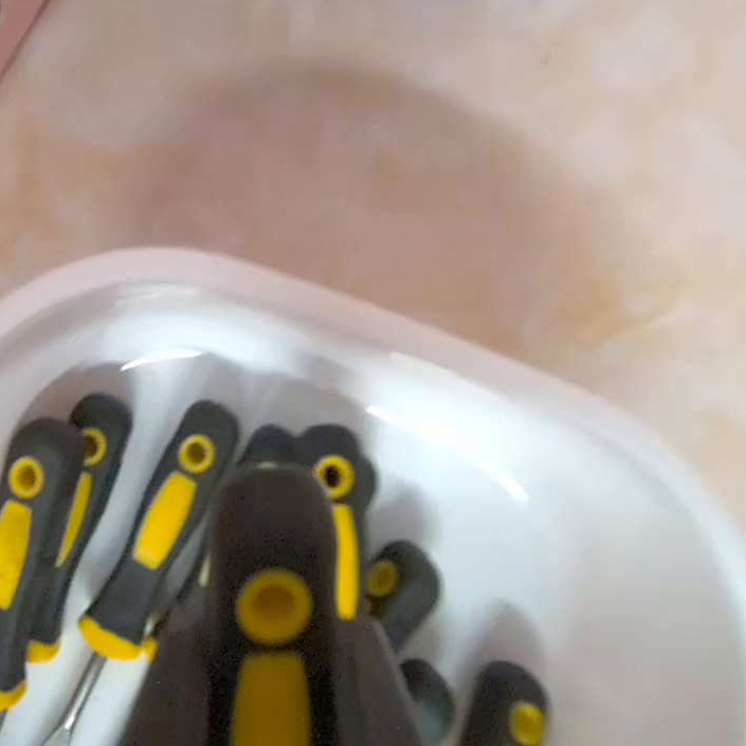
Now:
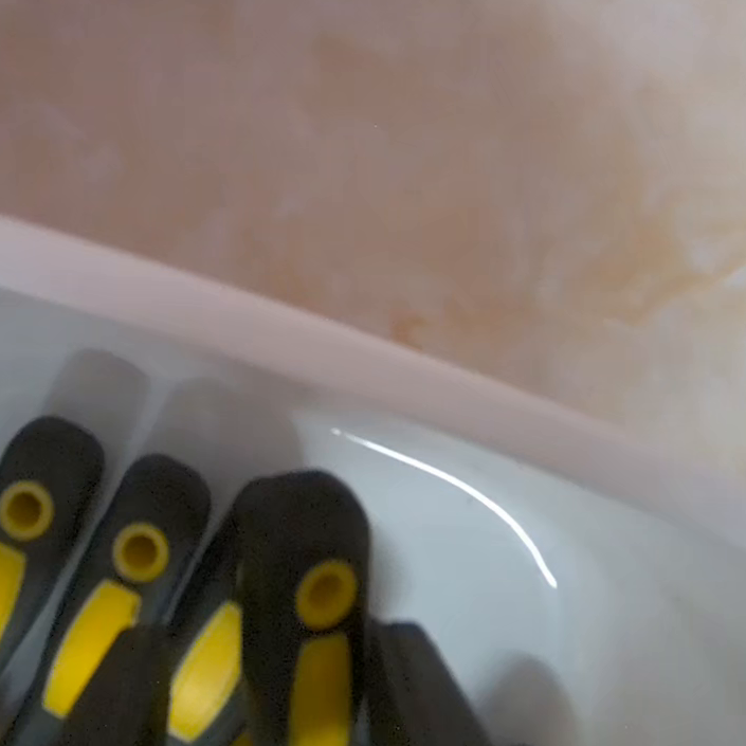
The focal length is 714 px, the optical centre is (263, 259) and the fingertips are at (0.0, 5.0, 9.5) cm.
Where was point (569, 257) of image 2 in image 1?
[543, 305]
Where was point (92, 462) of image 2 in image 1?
[233, 427]
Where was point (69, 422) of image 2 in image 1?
[217, 403]
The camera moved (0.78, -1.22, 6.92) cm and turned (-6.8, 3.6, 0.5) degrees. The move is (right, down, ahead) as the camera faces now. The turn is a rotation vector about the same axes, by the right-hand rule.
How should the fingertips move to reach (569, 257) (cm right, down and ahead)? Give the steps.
Match in image 1: (543, 305)
Lens distortion: small
With the camera's turn undone = (543, 305) rotated by (6.8, -3.6, -0.5) degrees = (492, 218)
Shift in x = 492 - 569 = -77 px
Pixels from centre = 492 - 263 = 229 px
Depth = (focal length * move right - pixels from centre * move ahead) / shift = (714 * 0.78 - 229 * 6.92) / (-77) = (556.92 - 1584.68) / (-77) = -1027.76 / (-77) = 13.3 cm
Right of the camera = (x - centre x) * depth / focal length = (569 - 263) * 13.3 / 714 = 5.7 cm
Down from the camera = (y - centre y) * depth / focal length = (257 - 259) * 13.3 / 714 = 0.0 cm
From the fingertips = (right, down, depth) - fingertips = (5.7, 0.0, 13.3) - (0.0, 5.0, 9.5) = (5.7, -5.0, 3.8) cm
Between the fingers? no
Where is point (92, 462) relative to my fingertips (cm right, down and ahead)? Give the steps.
Match in image 1: (233, 427)
Lens distortion: small
With the camera's turn undone = (233, 427) rotated by (6.8, -3.6, -0.5) degrees = (190, 341)
Shift in y = 341 - 462 = -121 px
Pixels from centre = 341 - 259 = 82 px
Depth = (focal length * move down - pixels from centre * move ahead) / shift = (714 * (-1.22) - 82 * 6.92) / (-121) = (-871.08 - 567.44) / (-121) = -1438.52 / (-121) = 11.9 cm
Right of the camera ≈ -2.9 cm
Down from the camera ≈ 3.2 cm
From the fingertips = (right, down, depth) - fingertips = (-2.9, 3.2, 11.9) - (0.0, 5.0, 9.5) = (-2.9, -1.8, 2.4) cm
Between the fingers? no
